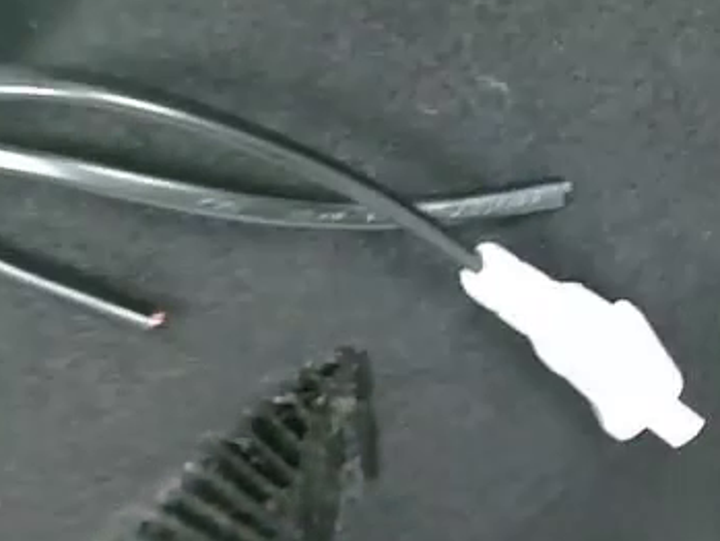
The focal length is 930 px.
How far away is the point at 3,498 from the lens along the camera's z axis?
0.178m

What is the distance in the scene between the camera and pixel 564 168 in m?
0.155

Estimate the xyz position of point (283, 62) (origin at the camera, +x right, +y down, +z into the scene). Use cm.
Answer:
(-1.2, -3.2, 14.5)

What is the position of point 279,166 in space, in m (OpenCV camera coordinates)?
(-0.013, -0.017, 0.152)

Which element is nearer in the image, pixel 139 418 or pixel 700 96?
pixel 700 96

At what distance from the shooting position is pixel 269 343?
166 millimetres

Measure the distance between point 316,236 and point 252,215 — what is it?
0.037 ft

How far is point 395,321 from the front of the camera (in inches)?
6.51

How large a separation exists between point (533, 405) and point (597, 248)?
3.3 cm

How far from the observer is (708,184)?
6.18 inches

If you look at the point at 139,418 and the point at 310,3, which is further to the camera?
the point at 139,418

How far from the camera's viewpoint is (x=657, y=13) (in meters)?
0.144

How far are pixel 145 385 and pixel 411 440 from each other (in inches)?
1.94

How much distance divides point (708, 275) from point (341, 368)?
7.7 centimetres

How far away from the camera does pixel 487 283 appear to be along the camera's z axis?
0.515 feet

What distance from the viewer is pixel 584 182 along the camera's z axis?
0.512ft

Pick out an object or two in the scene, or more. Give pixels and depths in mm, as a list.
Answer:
- small white plug (584, 337): 159 mm
